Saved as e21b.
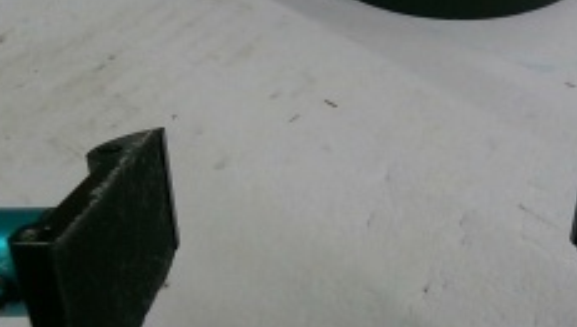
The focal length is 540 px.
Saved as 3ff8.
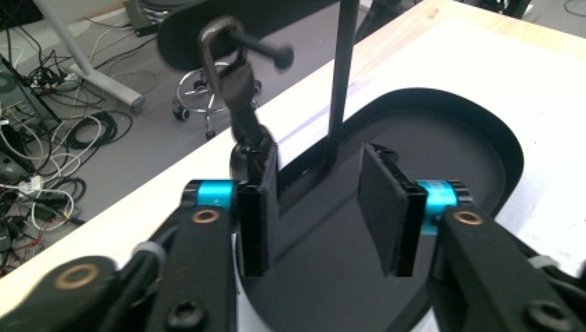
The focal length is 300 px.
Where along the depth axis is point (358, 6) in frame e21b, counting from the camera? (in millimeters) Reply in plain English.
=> I'd say 242 millimetres.
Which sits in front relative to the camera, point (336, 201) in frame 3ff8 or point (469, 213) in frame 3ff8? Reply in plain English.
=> Point (469, 213) in frame 3ff8, it seems.
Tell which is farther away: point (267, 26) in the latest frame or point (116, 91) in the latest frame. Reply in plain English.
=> Point (116, 91) in the latest frame is the farther one.
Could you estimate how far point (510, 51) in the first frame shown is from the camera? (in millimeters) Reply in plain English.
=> Maybe 212 millimetres.
